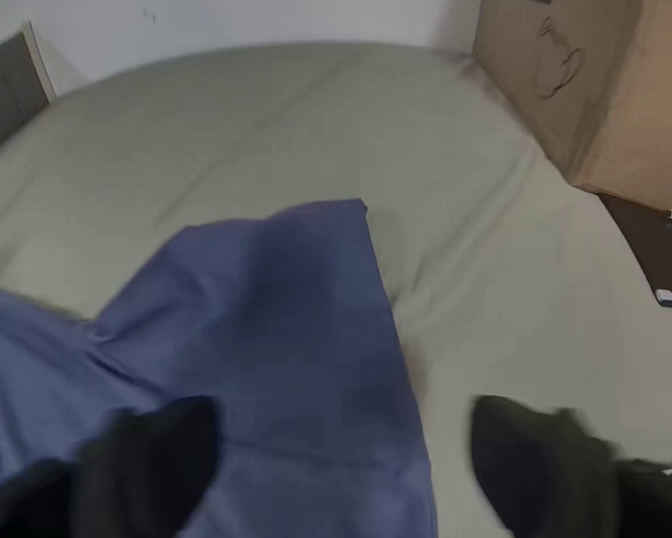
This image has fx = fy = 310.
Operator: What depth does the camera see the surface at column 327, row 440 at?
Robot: About 16.0 centimeters.
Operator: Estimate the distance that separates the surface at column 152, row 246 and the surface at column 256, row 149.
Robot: My estimate is 15.0 centimeters.
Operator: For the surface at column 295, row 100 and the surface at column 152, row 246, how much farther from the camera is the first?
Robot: Something like 16.3 centimeters.
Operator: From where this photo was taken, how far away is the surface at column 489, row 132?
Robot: Approximately 34.0 centimeters.
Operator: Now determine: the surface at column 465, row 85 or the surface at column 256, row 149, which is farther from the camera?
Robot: Looks like the surface at column 465, row 85.
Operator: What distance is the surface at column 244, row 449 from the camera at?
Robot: The camera is 15.6 centimeters from the surface at column 244, row 449.
